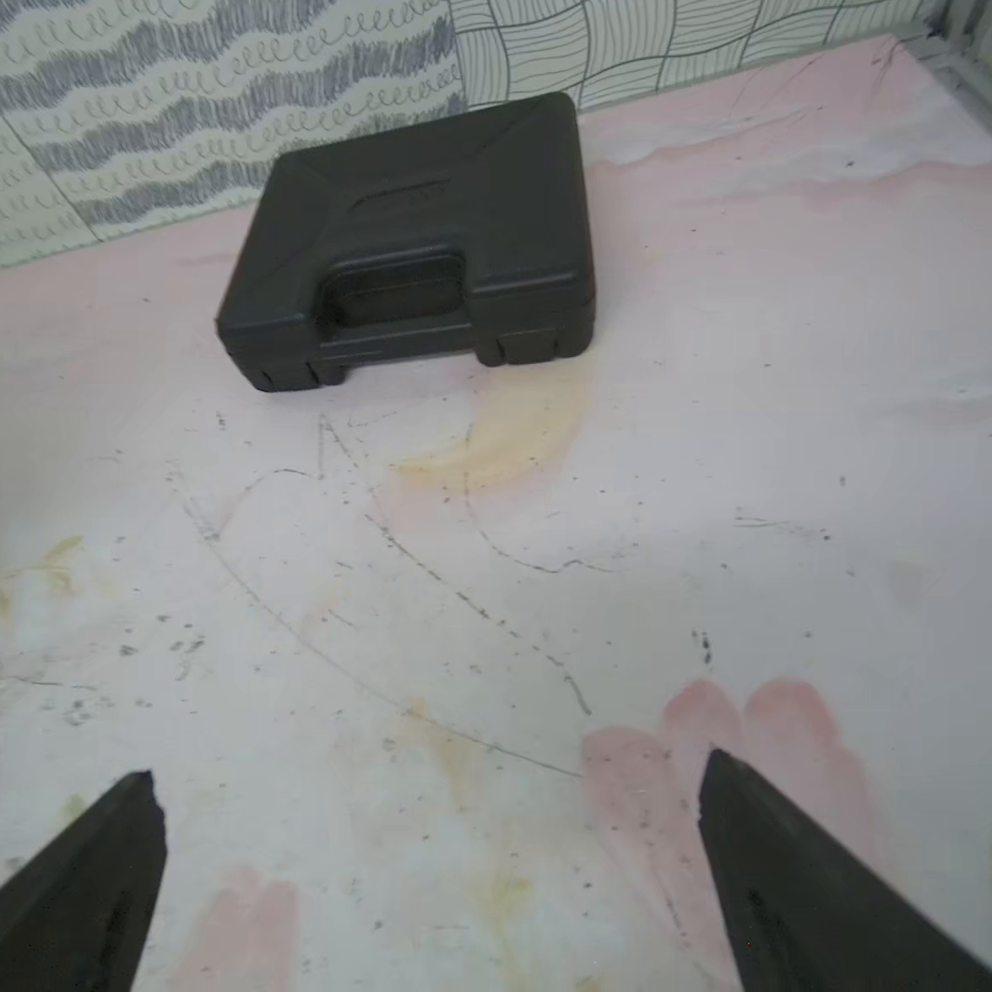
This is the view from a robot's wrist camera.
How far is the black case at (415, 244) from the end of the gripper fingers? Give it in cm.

About 30.9 centimeters straight-line.

